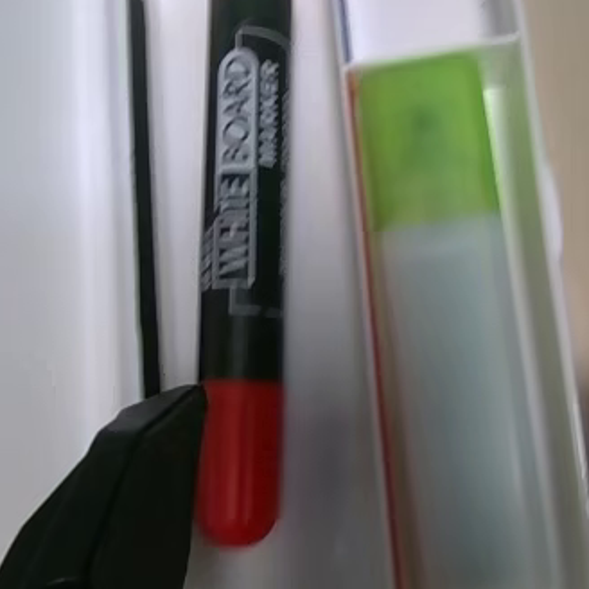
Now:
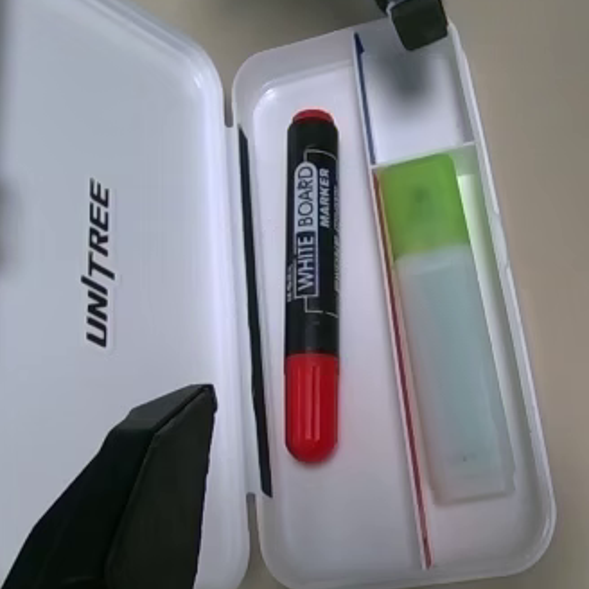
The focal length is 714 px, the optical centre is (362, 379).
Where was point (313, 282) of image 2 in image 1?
[245, 259]
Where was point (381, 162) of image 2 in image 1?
[362, 59]
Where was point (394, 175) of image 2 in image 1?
[382, 84]
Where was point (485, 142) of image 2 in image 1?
[529, 36]
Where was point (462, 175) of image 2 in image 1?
[491, 87]
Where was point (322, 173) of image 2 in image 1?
[265, 70]
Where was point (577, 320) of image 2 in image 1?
out of view
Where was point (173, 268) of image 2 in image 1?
[8, 227]
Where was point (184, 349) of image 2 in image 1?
[26, 370]
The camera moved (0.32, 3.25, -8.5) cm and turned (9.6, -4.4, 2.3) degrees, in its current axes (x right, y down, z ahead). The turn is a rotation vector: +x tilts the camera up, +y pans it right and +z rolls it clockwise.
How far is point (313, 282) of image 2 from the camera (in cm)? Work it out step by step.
Same point in image 1: (245, 259)
Lens distortion: small
Corrected for the turn = (245, 259) rotated by (-9.6, 4.4, -2.3) degrees = (300, 384)
Parallax in y = 384 - 282 = 102 px
Pixels from centre = 384 - 379 = 5 px
Depth = (focal length × move down - pixels from centre × move ahead) / parallax = (714 × 3.25 - 5 × (-8.5)) / 102 = (2320.5 - (-42.5)) / 102 = 2363 / 102 = 23.2 cm
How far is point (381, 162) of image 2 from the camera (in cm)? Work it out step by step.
Same point in image 1: (362, 59)
Lens distortion: small
Corrected for the turn = (362, 59) rotated by (-9.6, 4.4, -2.3) degrees = (406, 192)
Parallax in y = 192 - 162 = 30 px
Pixels from centre = 192 - 379 = -187 px
Depth = (focal length × move down - pixels from centre × move ahead) / parallax = (714 × 3.25 - (-187) × (-8.5)) / 30 = (2320.5 - 1589.5) / 30 = 731 / 30 = 24.4 cm
